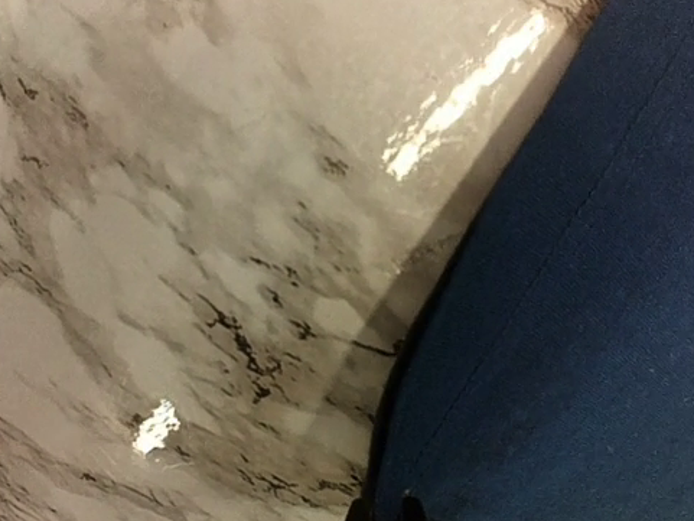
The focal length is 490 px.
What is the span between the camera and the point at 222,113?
7.3 cm

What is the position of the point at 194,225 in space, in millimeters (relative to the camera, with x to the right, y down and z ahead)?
(-25, -6, 78)

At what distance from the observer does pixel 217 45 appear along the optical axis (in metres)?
0.070

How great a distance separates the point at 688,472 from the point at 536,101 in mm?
129

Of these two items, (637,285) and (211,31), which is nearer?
(211,31)

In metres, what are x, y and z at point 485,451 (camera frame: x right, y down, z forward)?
(0.031, 0.043, 0.101)

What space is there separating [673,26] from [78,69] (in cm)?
11.1

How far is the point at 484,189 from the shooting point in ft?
0.271

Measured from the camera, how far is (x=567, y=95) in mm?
79

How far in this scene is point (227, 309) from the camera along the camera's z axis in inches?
3.27

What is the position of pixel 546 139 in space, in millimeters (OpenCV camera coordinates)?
(36, -22, 81)

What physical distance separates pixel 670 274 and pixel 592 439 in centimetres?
4.5

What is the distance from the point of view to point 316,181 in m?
0.078

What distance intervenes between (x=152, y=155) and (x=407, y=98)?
42mm

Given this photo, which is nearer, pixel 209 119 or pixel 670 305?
pixel 209 119

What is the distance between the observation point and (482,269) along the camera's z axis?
8.7 cm

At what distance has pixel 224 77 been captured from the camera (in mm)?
71

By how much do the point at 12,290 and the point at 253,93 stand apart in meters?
0.057

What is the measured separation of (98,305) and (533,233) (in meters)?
0.081

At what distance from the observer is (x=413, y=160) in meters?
0.079

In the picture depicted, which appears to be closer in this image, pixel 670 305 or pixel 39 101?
pixel 39 101
